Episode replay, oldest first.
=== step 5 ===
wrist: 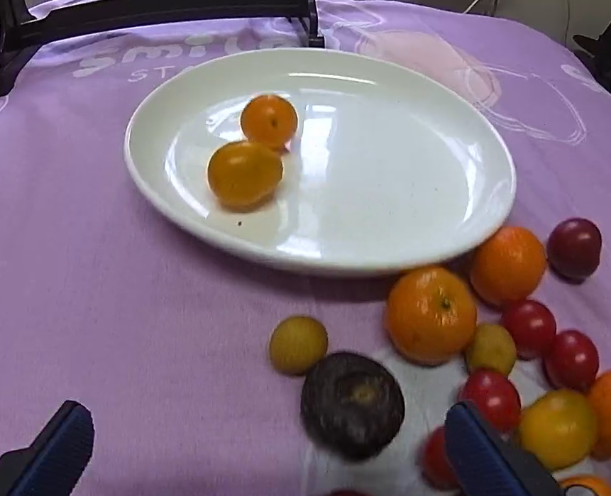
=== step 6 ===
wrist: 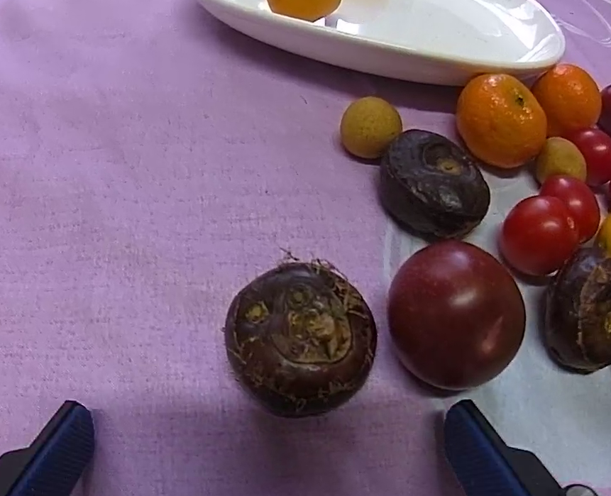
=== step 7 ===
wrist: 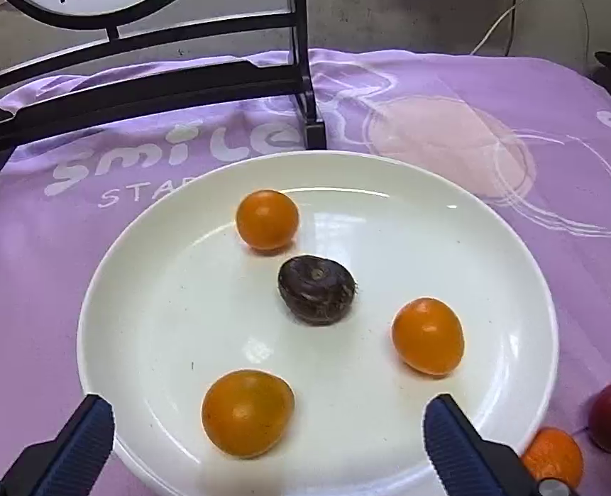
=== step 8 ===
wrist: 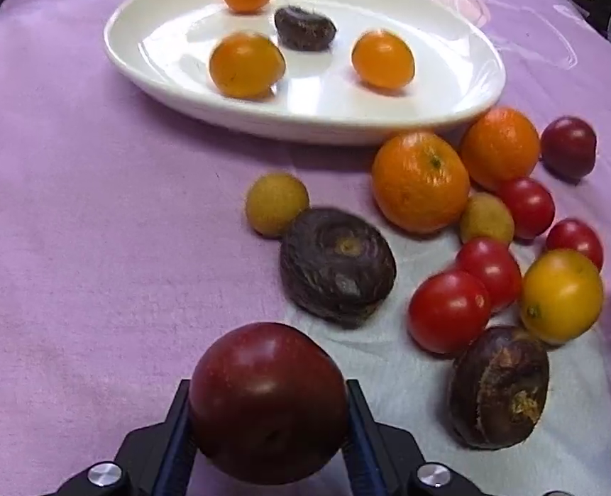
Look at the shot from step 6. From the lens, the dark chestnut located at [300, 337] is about 4.3 inches away.
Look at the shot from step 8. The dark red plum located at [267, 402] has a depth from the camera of 3.6 inches.
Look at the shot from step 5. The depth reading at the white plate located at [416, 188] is 11.1 inches.
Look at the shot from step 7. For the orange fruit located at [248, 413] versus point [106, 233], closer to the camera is the orange fruit located at [248, 413].
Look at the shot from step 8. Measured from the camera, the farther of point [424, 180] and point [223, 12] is point [223, 12].
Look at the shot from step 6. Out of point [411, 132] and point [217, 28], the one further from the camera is point [217, 28].
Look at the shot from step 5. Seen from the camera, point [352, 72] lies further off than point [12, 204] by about 4.5 inches.
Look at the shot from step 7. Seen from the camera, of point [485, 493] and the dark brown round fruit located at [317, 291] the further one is the dark brown round fruit located at [317, 291].
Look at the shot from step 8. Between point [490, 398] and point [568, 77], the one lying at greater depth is point [568, 77].
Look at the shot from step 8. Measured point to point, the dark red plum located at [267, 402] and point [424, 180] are 4.5 inches apart.
